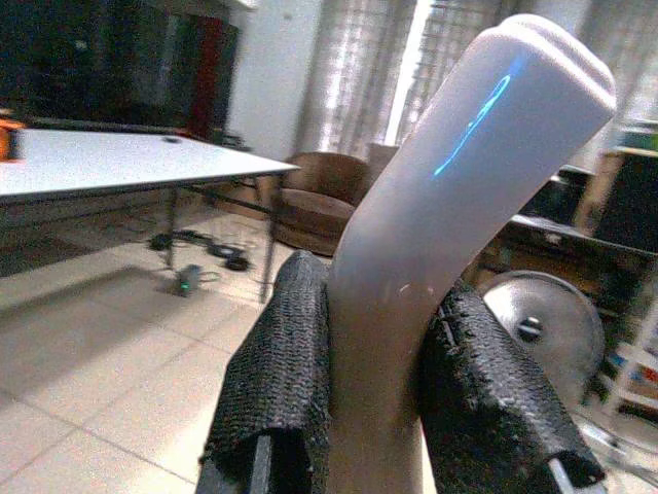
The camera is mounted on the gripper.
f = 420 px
The range from the camera to point (499, 113) is 6.4 cm.
Seen from the camera, point (527, 118) lies at a depth of 6.3 cm.
The distance from the camera to point (337, 455) is 8.0 cm.
The camera is separated from point (348, 342) by 7.2 cm.
